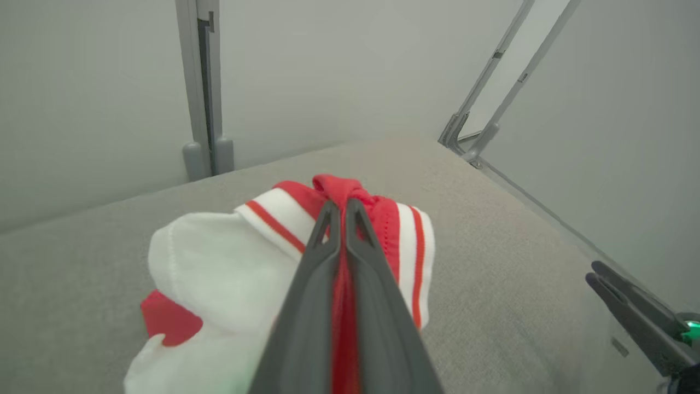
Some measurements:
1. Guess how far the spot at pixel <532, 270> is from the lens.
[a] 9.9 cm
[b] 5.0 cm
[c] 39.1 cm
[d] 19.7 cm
c
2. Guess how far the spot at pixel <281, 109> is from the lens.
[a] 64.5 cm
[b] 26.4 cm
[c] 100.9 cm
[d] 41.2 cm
a
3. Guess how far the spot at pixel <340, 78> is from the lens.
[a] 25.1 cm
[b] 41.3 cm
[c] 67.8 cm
c
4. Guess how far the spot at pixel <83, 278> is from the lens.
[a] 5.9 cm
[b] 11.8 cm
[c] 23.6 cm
c
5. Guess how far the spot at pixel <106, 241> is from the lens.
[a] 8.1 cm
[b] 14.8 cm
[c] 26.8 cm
c
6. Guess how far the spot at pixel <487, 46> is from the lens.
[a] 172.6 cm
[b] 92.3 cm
b
